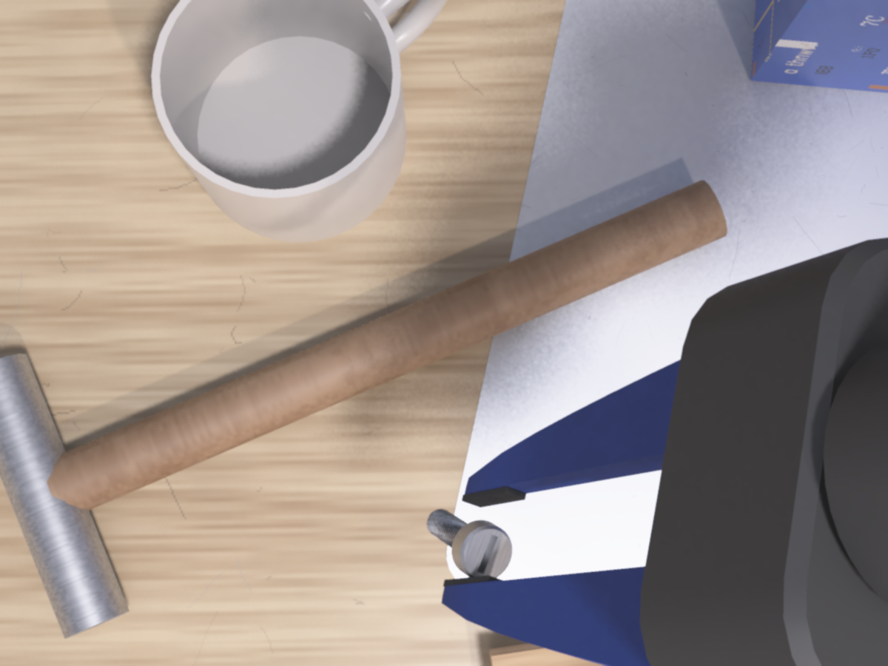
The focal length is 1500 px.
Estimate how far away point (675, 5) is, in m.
0.629
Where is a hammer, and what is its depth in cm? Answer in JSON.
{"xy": [298, 390], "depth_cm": 58.5}
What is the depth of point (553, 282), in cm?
59.0
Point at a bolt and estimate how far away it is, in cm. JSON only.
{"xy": [473, 543], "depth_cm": 38.9}
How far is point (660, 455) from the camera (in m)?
0.333
